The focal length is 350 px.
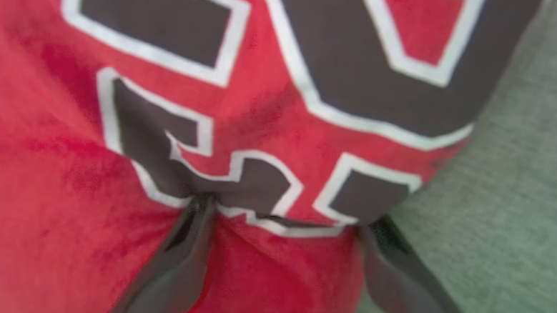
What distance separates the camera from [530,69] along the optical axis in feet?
0.239

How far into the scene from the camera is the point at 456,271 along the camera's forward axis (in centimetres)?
8.3

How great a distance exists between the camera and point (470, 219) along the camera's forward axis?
80mm

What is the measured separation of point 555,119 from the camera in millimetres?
72

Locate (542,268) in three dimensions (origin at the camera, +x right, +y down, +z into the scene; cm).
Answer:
(6.0, 2.5, 7.7)

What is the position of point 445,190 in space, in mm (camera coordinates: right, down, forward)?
(39, 8, 81)

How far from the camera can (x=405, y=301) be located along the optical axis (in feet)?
0.227

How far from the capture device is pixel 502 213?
7.8 centimetres

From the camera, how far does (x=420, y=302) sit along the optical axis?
0.221 feet

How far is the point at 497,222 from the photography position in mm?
78

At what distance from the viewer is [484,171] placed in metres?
0.078

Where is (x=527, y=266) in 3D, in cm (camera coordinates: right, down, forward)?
(5.7, 2.5, 7.7)
